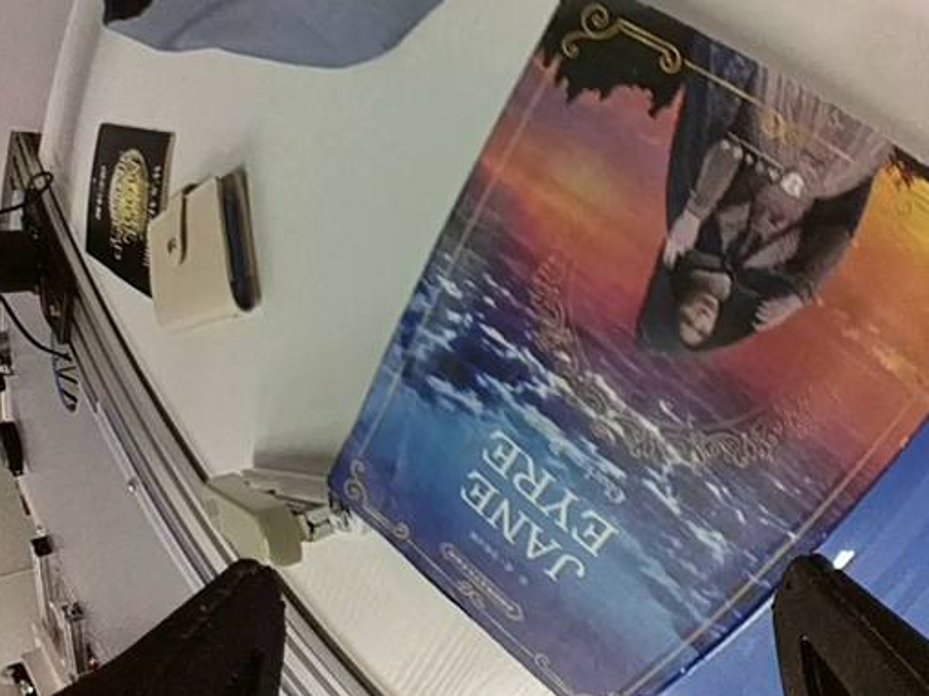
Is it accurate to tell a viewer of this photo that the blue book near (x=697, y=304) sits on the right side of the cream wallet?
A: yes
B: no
A
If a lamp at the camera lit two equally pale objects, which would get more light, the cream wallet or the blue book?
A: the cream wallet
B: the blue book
B
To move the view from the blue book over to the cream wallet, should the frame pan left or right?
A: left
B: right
A
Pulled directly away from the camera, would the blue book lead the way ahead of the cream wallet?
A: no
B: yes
A
